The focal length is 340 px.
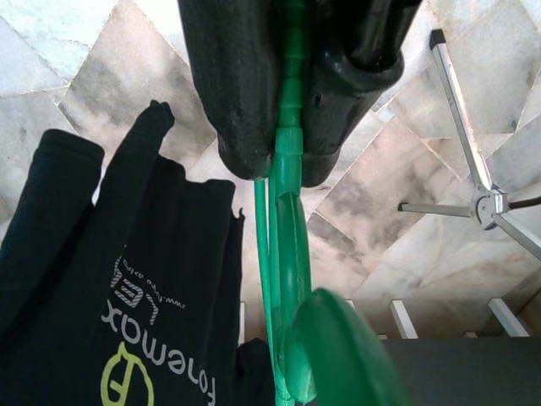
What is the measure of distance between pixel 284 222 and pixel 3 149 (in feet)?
3.251

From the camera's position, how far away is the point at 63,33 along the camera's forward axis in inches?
25.94

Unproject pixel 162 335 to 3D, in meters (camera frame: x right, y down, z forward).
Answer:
(-0.128, 0.150, 0.388)

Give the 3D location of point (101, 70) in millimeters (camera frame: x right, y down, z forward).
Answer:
(-362, -286, 703)

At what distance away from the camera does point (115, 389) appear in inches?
12.03

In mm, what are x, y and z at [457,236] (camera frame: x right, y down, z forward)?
(593, 96, 1079)

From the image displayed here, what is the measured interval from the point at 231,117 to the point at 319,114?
0.017 m

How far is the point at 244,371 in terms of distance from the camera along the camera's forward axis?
0.499m

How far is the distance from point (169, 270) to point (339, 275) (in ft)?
2.662

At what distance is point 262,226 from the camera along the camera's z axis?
0.112 m

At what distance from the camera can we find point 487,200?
2.042 ft

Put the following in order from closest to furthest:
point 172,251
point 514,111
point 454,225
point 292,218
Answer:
1. point 292,218
2. point 172,251
3. point 514,111
4. point 454,225

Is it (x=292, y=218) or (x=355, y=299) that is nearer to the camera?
(x=292, y=218)

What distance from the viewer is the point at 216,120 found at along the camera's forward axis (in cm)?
6.9

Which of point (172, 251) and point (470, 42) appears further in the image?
point (470, 42)

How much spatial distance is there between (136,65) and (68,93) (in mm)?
169

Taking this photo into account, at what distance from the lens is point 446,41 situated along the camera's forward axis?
0.725 m

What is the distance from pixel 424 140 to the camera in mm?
863

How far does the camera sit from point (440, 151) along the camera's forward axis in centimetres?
88.7

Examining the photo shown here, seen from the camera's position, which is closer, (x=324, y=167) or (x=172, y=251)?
(x=324, y=167)

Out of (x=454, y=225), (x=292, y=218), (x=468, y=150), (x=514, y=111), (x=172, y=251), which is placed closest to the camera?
(x=292, y=218)

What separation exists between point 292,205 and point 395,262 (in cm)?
116.0

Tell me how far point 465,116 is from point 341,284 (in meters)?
0.709
